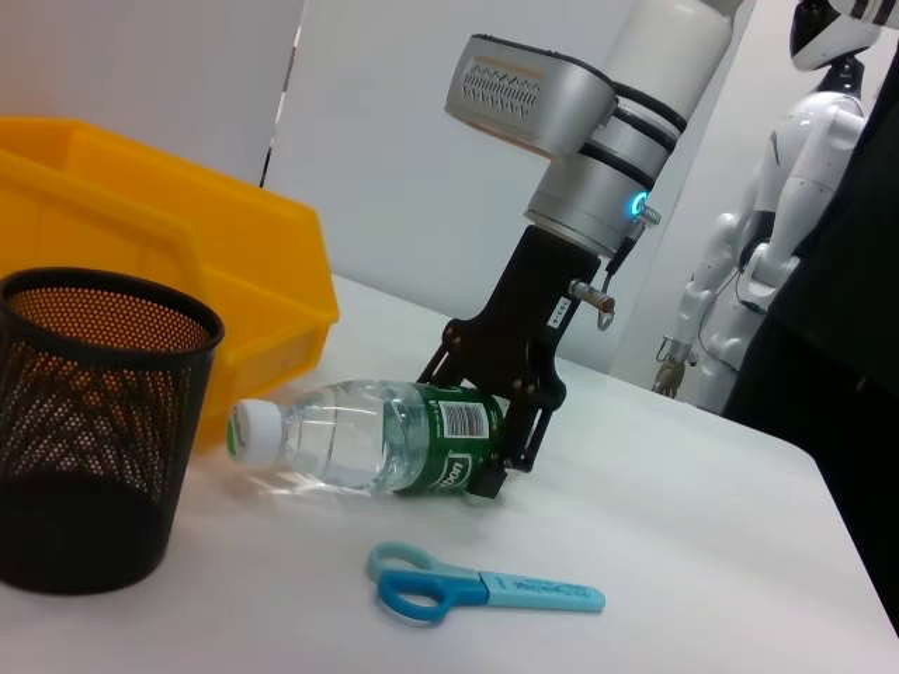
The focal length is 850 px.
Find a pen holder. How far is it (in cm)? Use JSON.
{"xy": [104, 351], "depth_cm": 29.4}
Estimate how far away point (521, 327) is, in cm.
48.0
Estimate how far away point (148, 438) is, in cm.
32.1
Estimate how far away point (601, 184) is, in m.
0.457
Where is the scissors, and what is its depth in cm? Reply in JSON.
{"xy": [451, 586], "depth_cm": 39.6}
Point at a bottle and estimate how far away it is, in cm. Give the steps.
Location: (370, 435)
Opposite edges: (228, 427), (496, 443)
Span in pixels = sqrt((496 - 228)^2 + (443 - 427)^2) = 268 px
Actual span ≈ 14.8 cm
Depth = focal length * actual span / span in pixels = 850 * 14.8 / 268 = 46.9 cm
